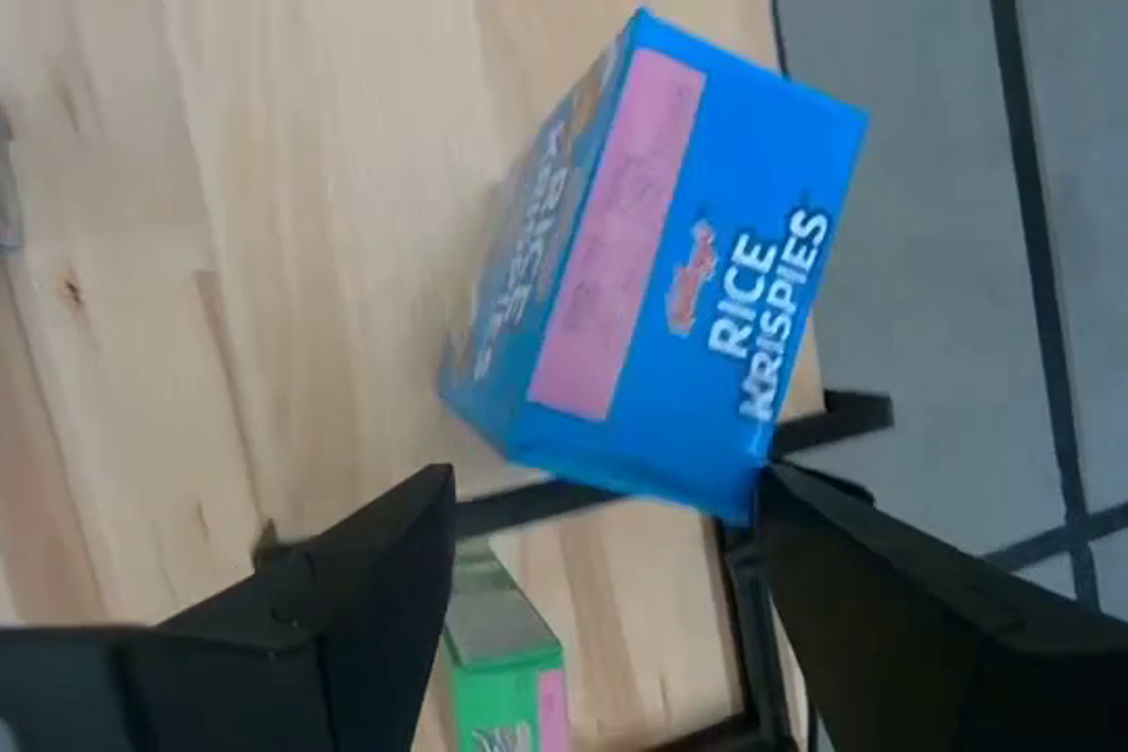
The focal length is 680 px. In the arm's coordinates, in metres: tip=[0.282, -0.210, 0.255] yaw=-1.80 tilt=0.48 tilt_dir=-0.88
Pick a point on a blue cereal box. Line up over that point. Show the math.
Blue cereal box: at (619, 364)
Spot straight below the gripper: (612, 495)
Error right in the image ≈ -0.001 m
Error up in the image ≈ 0.021 m
Image right, in the arm's axes = (cos(yaw), sin(yaw)) = (cos(-1.80), sin(-1.80)) = (-0.227, -0.974)
Image up, in the arm's axes = (-sin(yaw), cos(yaw)) = (0.974, -0.227)
Move = error right × image right + error up × image up = -0.001 × (-0.227, -0.974) + 0.021 × (0.974, -0.227) = (0.021, -0.004) m
Target = tip + move = (0.282, -0.210) + (0.021, -0.004) = (0.303, -0.214) m
Length of the move = √(0.021² + (-0.004)²) = 0.021 m
Lined up to begin with (within 0.02 m)? 0.021 ≥ 0.02, so no
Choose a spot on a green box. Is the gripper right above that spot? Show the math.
Green box: at (504, 648)
Spot straight below the gripper: (612, 495)
Error right in the image ≈ 0.020 m (as if seen from straight overhead; perspective puts the point's pixel left of the landing spot)
Error up in the image ≈ -0.082 m
Image right, in the arm's axes = (cos(yaw), sin(yaw)) = (cos(-1.80), sin(-1.80)) = (-0.227, -0.974)
Image up, in the arm's axes = (-sin(yaw), cos(yaw)) = (0.974, -0.227)
Move = error right × image right + error up × image up = 0.020 × (-0.227, -0.974) + (-0.082) × (0.974, -0.227) = (-0.084, -0.001) m
Target = tip + move = (0.282, -0.210) + (-0.084, -0.001) = (0.198, -0.211) m
Length of the move = √((-0.084)² + (-0.001)²) = 0.084 m
Lined up (within 0.02 m)? 0.084 ≥ 0.02, so no
